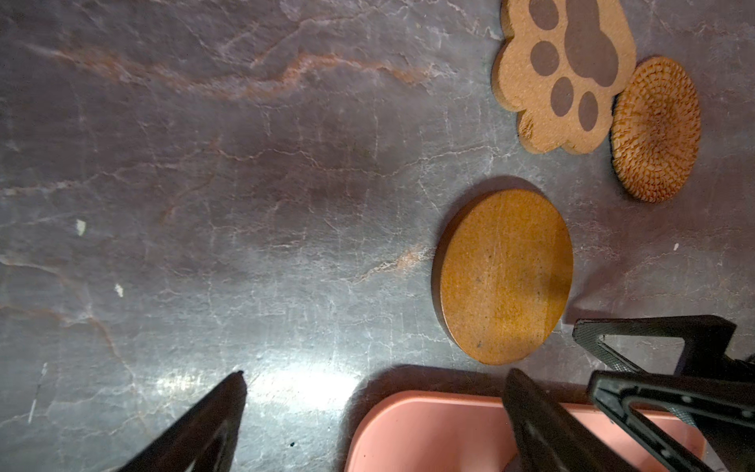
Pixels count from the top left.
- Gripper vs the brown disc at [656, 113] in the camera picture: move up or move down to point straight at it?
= up
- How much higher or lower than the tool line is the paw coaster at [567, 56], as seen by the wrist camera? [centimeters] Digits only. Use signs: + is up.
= 10.7
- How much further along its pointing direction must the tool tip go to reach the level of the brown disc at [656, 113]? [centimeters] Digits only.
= 16.7
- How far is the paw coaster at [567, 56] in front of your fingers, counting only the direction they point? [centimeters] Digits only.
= 14.7
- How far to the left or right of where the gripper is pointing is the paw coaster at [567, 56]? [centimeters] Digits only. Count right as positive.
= 13.2
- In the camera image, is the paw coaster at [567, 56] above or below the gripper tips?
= above
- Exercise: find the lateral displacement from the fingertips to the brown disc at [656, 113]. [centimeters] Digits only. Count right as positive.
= 22.9
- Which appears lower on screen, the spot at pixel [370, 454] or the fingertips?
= the spot at pixel [370, 454]
